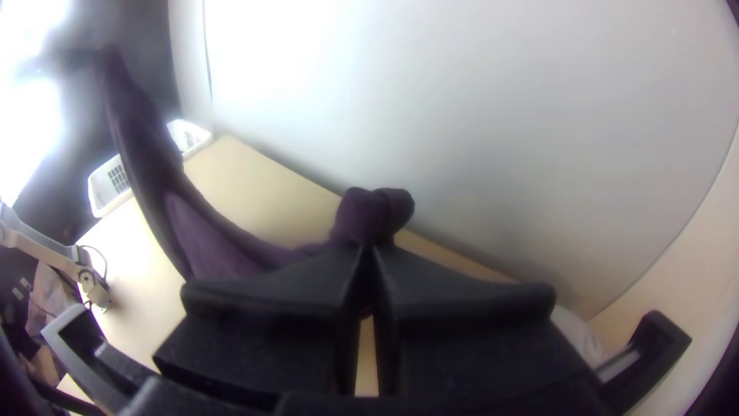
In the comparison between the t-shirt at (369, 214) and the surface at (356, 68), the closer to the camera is the t-shirt at (369, 214).
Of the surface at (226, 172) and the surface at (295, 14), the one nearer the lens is the surface at (295, 14).
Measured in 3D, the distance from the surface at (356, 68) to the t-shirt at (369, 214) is 59.3 cm.
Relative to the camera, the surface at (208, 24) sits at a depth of 85.3 cm.
